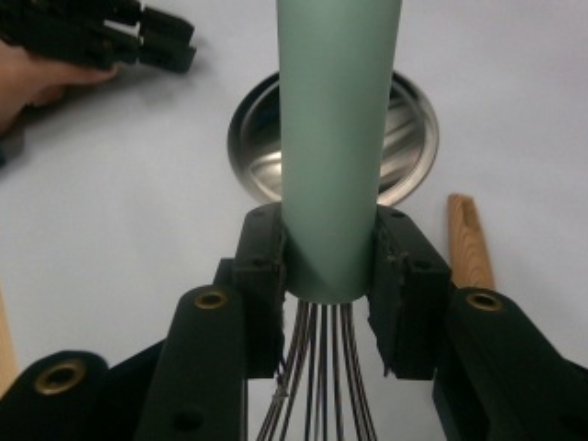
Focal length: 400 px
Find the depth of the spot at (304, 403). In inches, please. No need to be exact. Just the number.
8
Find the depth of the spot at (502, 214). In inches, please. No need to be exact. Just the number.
10
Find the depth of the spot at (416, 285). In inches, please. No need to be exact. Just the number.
3
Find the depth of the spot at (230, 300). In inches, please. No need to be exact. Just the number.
3
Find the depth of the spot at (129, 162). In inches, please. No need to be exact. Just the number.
12
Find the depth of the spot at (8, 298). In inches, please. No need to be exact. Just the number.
10
